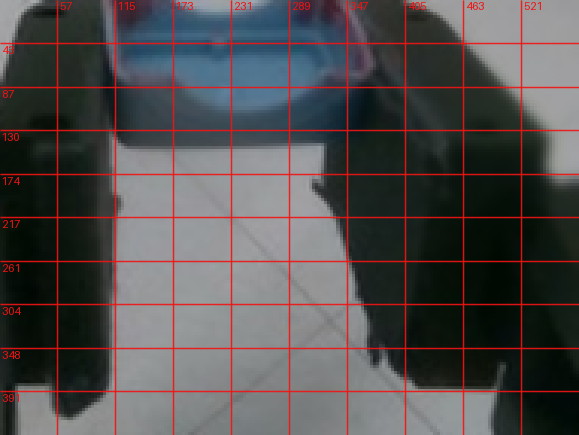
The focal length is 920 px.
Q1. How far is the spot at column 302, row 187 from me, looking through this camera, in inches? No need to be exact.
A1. Looks like 6 inches.

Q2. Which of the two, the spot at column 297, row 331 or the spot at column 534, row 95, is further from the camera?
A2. The spot at column 534, row 95, by depth.

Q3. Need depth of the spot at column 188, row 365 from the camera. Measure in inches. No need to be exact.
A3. That's 6 inches.

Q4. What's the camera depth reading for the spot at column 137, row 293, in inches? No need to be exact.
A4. 6 inches or so.

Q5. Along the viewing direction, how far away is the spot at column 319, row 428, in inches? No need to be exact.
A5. Depth: 6 inches.

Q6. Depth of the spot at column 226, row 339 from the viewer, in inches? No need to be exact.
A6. About 6 inches.

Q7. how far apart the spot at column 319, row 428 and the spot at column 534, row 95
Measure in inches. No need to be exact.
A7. 3 inches or so.

